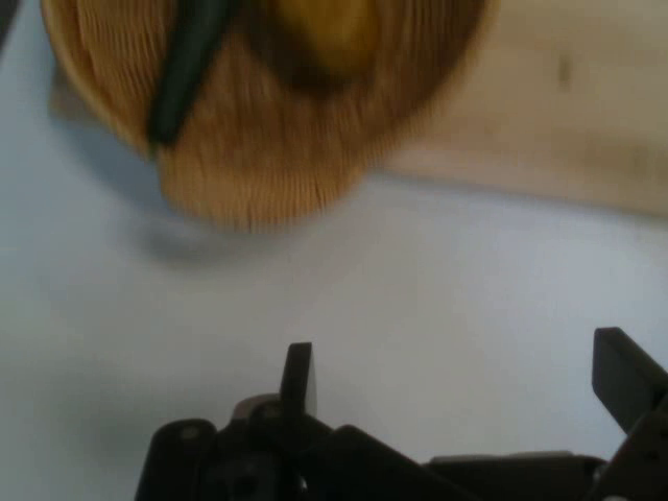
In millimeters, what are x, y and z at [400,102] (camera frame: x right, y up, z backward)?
(41, 93, -398)

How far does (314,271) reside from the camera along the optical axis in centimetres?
41.2

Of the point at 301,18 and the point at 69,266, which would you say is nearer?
the point at 301,18

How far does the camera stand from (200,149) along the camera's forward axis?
376 millimetres

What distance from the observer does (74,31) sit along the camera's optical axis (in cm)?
36.5

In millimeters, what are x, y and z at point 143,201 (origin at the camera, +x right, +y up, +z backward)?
(-127, 32, -421)

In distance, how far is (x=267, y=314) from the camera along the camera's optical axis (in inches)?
16.13

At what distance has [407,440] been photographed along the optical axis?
1.304 ft

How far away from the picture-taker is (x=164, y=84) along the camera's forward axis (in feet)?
1.181

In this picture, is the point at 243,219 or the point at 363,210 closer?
the point at 243,219

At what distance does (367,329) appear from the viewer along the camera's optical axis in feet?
1.333

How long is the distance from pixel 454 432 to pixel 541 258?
12.4 cm

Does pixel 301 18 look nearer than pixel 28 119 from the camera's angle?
Yes

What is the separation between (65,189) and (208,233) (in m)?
0.100

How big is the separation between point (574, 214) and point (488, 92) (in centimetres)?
9.7

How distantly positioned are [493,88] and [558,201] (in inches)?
3.39

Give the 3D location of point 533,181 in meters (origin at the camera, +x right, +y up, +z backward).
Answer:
(0.129, 0.044, -0.410)

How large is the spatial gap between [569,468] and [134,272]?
35.4 cm

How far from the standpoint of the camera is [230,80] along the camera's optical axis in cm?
41.8

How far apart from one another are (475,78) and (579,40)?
0.073 m

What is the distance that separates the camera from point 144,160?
424 mm
